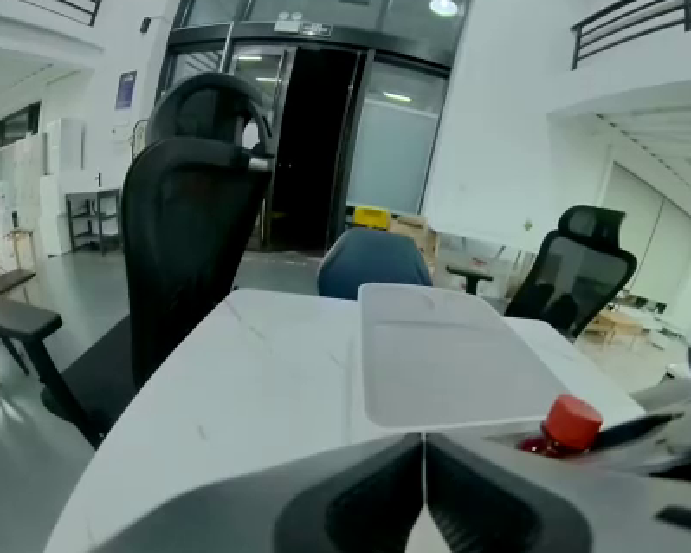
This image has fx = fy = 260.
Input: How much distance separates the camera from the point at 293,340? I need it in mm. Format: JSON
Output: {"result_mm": 375}
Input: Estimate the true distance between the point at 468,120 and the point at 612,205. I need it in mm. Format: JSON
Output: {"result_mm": 2508}
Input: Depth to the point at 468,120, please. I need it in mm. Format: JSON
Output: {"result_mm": 2434}
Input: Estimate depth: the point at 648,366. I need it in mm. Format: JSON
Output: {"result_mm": 1813}
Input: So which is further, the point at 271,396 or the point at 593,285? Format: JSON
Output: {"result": "point at 593,285"}
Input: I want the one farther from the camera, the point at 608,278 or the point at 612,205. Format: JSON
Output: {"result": "point at 612,205"}
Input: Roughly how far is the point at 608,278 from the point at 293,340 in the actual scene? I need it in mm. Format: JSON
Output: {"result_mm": 1026}
